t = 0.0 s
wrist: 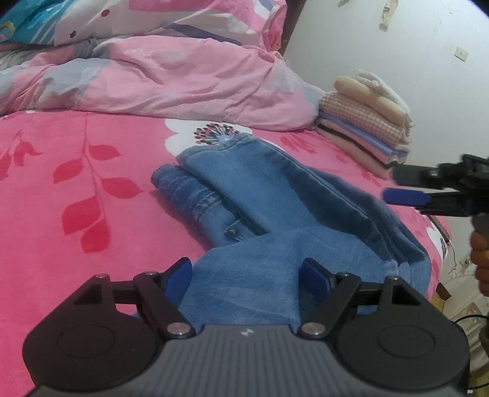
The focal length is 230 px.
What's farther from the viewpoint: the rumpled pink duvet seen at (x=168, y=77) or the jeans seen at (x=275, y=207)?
rumpled pink duvet
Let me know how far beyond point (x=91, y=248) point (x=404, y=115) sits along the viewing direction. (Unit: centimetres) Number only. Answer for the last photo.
29.5
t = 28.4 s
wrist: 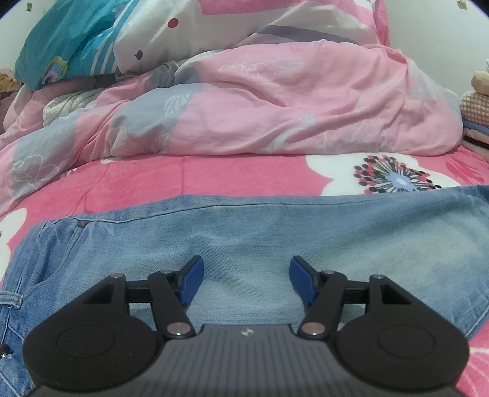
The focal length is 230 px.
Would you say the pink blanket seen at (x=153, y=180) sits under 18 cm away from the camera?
No
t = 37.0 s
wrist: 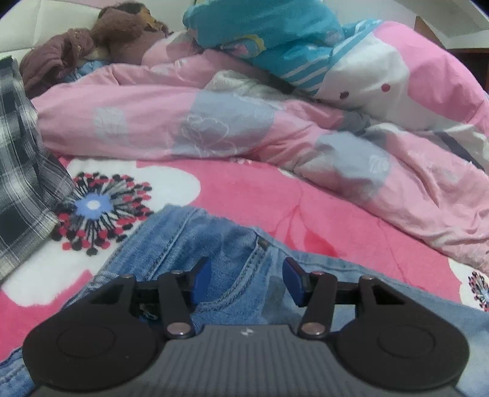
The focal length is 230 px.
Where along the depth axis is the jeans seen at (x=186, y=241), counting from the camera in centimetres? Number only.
16.1
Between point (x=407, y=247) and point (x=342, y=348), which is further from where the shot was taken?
point (x=407, y=247)
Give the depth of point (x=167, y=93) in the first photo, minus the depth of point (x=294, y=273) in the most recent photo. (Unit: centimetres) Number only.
28.4
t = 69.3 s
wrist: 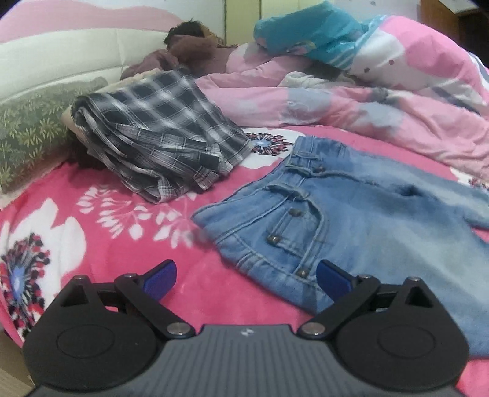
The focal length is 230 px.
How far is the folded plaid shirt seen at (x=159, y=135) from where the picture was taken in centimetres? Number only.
27.4
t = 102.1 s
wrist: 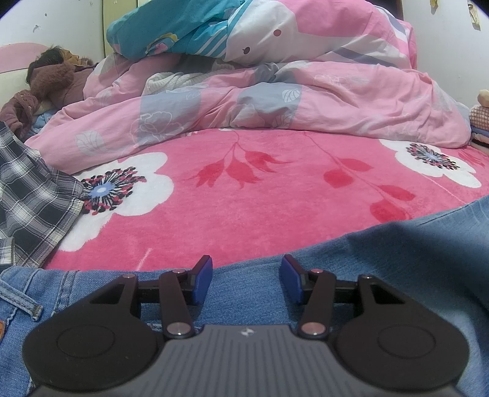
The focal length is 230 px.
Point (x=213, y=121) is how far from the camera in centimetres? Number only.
48.9
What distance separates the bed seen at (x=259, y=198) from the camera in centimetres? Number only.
24.9
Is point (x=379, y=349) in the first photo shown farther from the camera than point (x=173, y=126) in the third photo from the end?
No
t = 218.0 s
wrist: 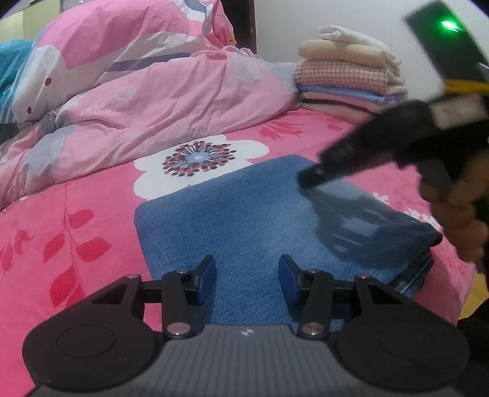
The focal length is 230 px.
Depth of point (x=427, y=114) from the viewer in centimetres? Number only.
7.6
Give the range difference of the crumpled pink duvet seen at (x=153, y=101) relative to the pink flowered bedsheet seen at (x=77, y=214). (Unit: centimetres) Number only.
16.9
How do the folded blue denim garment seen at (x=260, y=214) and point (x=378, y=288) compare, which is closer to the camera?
point (x=378, y=288)
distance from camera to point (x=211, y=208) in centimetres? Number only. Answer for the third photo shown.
24.2
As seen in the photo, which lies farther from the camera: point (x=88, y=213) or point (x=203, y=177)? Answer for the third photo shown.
point (x=203, y=177)
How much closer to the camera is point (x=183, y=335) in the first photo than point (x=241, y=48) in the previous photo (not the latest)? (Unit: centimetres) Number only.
42.6
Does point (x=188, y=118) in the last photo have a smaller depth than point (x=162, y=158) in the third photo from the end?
No
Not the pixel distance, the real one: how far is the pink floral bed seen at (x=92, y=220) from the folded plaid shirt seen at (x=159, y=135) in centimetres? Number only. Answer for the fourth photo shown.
13.8
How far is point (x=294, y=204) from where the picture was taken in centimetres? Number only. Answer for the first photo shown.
22.0
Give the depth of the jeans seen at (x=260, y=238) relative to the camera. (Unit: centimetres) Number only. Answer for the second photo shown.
16.6
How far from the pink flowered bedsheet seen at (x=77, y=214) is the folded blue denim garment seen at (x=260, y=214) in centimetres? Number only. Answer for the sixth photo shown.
29.9
